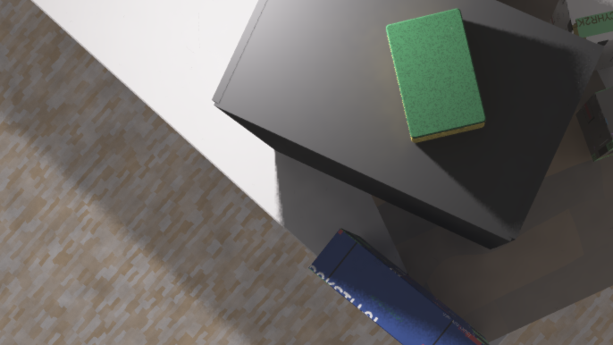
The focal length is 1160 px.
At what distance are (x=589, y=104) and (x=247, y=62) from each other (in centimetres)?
44.4

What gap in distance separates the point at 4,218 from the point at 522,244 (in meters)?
1.358

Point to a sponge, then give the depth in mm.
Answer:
[436,75], 999 mm

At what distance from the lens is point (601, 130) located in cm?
128.0

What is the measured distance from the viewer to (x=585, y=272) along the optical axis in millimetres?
1402

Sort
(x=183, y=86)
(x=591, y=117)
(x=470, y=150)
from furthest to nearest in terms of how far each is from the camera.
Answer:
(x=183, y=86)
(x=591, y=117)
(x=470, y=150)

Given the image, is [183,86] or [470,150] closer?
[470,150]

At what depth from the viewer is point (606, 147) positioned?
1.292m

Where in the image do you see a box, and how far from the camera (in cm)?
(601, 17), 122.6 cm

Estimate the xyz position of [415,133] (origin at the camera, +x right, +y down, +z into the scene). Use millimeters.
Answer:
(94, -34, 997)

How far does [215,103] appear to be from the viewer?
41.73 inches

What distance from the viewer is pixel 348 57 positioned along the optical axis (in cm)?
105.0

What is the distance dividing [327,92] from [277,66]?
2.04 inches

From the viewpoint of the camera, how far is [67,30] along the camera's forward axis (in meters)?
1.503

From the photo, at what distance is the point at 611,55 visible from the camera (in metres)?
1.331

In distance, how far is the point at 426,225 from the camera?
142.9 cm

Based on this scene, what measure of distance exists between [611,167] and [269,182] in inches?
16.64

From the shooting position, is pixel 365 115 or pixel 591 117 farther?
pixel 591 117

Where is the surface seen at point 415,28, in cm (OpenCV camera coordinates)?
(9.4, -12.5, 100.5)
